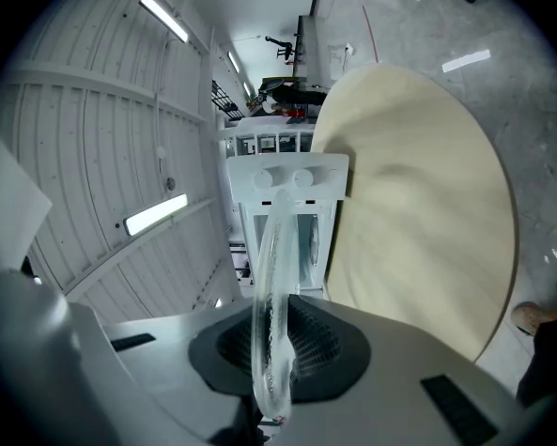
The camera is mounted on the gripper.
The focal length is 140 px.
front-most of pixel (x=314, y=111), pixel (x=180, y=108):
pixel (x=180, y=108)
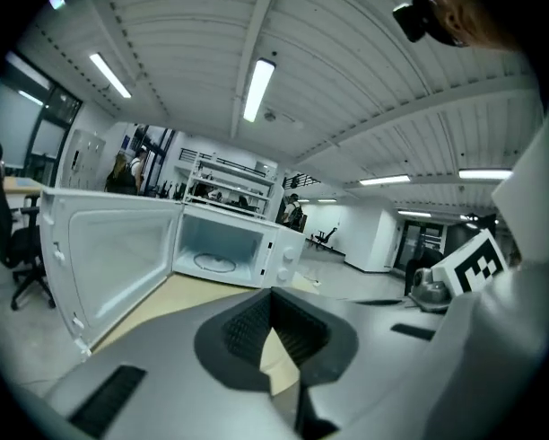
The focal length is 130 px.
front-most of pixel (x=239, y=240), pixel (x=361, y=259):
pixel (x=239, y=240)
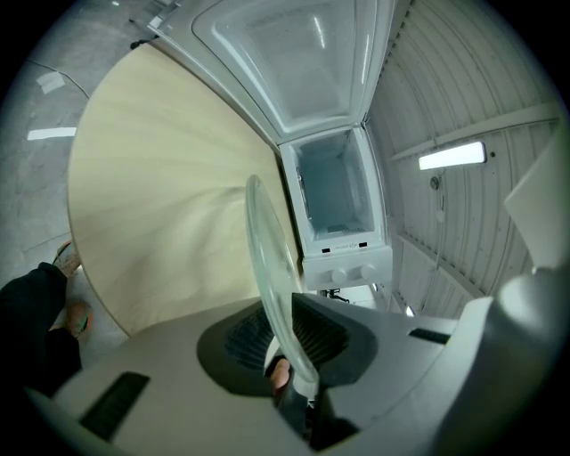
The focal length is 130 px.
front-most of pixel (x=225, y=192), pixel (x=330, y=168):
pixel (x=225, y=192)
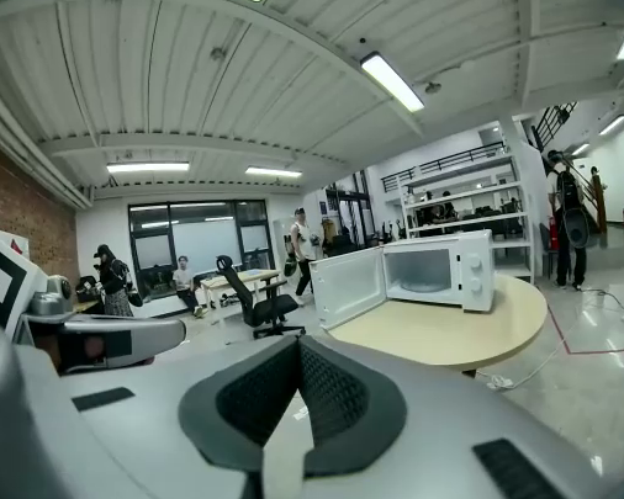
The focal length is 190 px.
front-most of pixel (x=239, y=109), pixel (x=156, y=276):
pixel (x=239, y=109)
